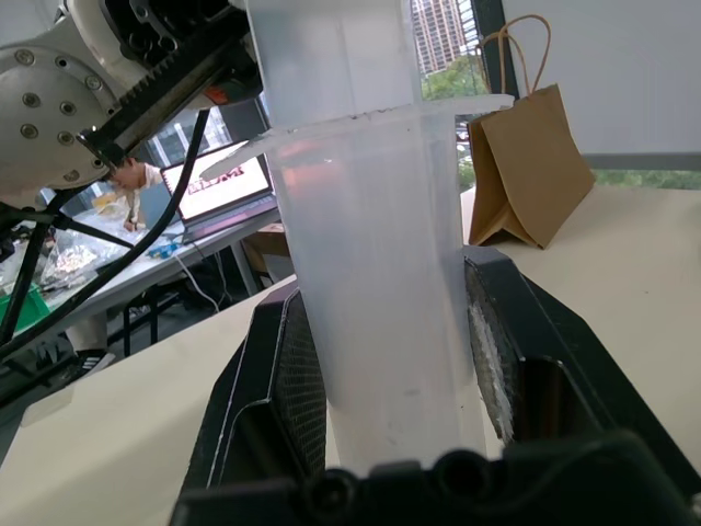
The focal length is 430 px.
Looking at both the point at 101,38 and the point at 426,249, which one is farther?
the point at 101,38

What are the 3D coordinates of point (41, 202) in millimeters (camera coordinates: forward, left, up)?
(201, 143, 29)

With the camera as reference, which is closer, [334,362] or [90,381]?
[334,362]

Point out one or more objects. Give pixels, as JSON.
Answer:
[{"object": "brown paper bag", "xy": [531, 164]}]

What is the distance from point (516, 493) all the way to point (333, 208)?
2.03 inches

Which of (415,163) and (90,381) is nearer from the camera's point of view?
(415,163)

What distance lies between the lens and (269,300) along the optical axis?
0.278ft

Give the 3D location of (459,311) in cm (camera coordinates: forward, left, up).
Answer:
(8.7, -2.3, -1.0)

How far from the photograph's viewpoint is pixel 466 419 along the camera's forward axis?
0.092m

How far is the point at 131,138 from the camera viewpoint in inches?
4.33

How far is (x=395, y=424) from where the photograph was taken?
8.8 cm

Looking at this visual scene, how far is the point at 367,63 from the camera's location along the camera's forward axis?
0.079 m

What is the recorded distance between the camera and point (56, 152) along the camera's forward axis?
0.178 m

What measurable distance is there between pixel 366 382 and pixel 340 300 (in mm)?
18

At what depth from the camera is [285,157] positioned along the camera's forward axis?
7.8 cm

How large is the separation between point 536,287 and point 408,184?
0.093 ft

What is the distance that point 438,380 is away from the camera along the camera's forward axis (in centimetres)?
8.7
